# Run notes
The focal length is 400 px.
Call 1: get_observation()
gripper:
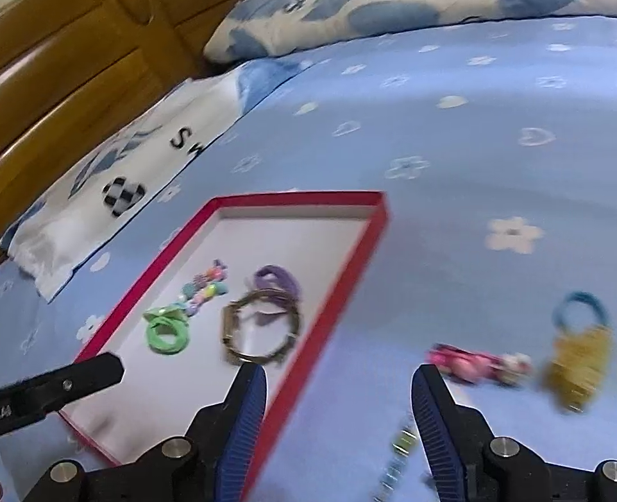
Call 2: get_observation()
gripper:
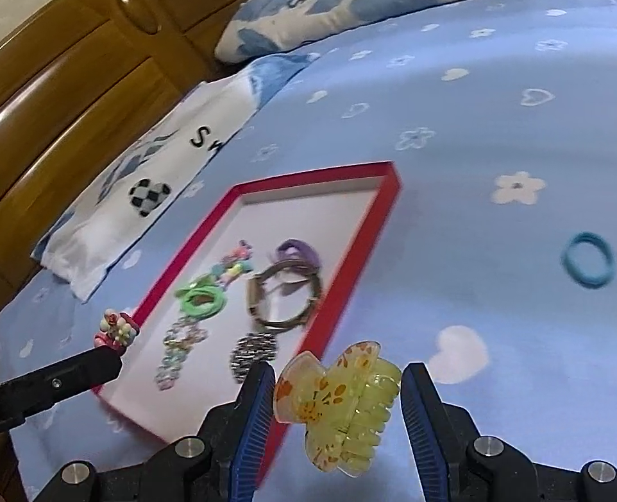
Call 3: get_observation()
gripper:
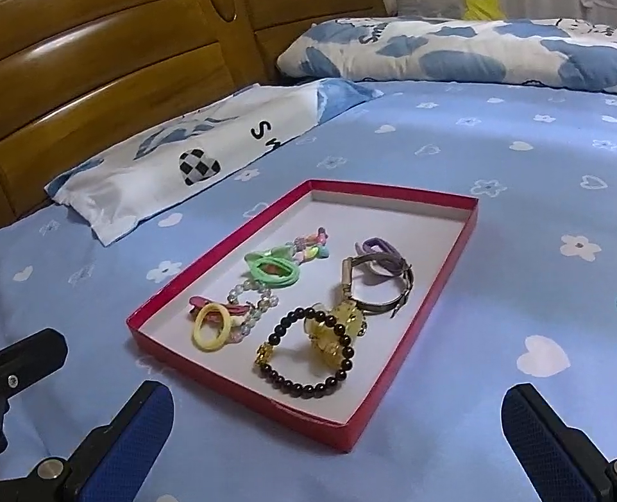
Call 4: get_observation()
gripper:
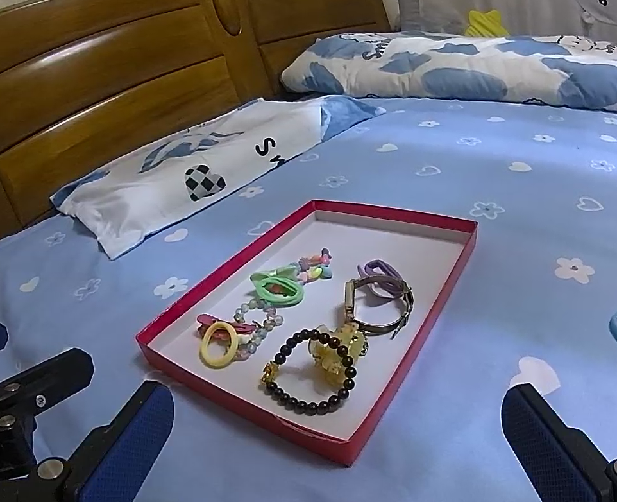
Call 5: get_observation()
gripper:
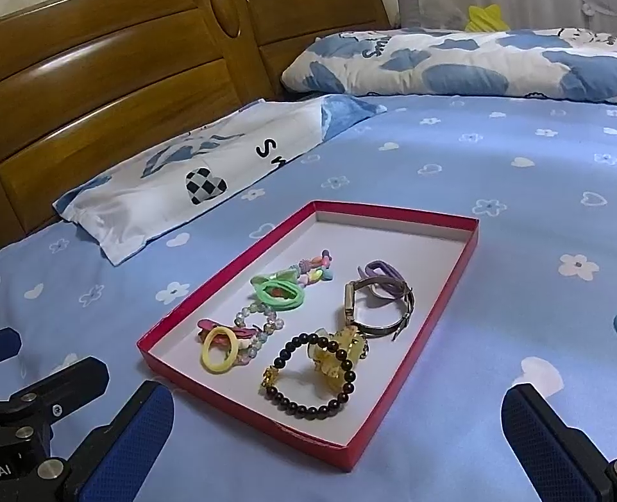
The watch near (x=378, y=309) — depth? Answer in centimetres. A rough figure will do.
34
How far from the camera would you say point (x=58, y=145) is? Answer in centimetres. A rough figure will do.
77
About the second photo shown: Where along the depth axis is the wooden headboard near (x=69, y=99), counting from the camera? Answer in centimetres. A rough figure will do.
84
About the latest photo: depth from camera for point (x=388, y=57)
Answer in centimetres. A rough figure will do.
106
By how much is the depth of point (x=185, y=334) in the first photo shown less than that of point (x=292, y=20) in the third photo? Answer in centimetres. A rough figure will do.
88
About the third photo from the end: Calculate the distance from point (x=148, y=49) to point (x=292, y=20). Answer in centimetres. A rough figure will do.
54
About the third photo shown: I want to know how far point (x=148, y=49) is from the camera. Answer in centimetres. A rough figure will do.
88
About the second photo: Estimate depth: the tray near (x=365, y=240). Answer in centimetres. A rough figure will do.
30
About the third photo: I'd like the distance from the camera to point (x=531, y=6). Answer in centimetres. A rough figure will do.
117
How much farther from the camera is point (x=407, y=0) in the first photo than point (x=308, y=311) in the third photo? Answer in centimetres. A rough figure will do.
51
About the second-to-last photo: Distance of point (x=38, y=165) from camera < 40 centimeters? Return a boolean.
false
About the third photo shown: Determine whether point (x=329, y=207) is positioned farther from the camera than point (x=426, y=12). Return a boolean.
false
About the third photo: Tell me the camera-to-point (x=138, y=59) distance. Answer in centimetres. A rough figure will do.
87
